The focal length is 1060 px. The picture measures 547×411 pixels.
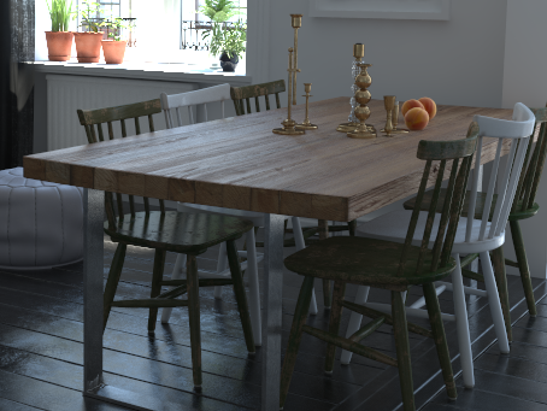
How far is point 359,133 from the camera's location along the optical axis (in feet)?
11.8

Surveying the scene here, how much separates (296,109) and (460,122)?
2.24 ft

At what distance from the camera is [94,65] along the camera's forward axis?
586cm

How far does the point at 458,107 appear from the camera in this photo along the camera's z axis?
4599mm

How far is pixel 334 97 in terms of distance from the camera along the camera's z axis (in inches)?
203

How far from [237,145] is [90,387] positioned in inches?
34.4

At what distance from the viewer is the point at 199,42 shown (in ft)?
19.8

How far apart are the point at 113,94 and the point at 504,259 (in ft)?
8.94

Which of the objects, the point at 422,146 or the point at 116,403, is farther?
the point at 116,403

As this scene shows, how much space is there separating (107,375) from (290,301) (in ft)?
3.41

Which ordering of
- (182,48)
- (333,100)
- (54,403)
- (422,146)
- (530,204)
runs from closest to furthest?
1. (422,146)
2. (54,403)
3. (530,204)
4. (333,100)
5. (182,48)

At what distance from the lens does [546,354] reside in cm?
370

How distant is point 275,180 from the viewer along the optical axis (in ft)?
9.05

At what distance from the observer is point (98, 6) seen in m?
6.33

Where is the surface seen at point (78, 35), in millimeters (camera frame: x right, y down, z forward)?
(-1123, -982, 6017)

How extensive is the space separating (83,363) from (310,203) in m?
0.97

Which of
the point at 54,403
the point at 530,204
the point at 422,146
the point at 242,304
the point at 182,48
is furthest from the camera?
the point at 182,48

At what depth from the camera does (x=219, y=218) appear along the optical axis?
11.7 feet

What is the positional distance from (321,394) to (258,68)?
2.41m

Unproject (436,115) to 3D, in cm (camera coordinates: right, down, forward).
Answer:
(65, -36, 432)

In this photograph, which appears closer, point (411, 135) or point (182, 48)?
point (411, 135)

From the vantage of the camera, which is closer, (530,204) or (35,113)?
(530,204)

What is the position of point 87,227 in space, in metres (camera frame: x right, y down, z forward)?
(-0.54, 0.06, 3.05)
